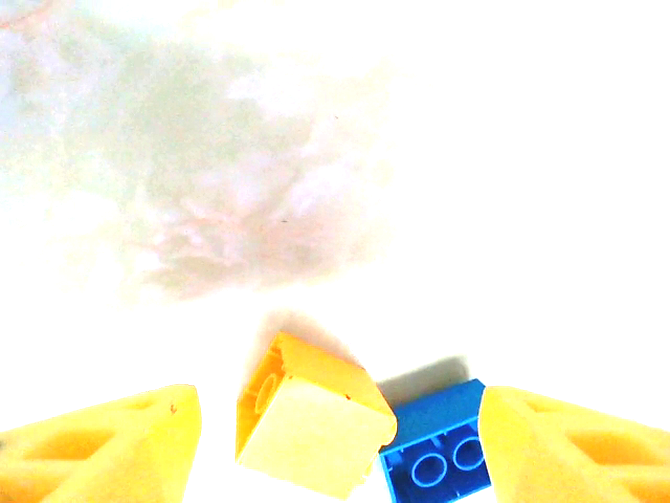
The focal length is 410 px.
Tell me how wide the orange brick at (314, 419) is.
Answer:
~50 mm
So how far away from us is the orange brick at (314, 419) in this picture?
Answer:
~119 mm
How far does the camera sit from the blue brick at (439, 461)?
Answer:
~147 mm
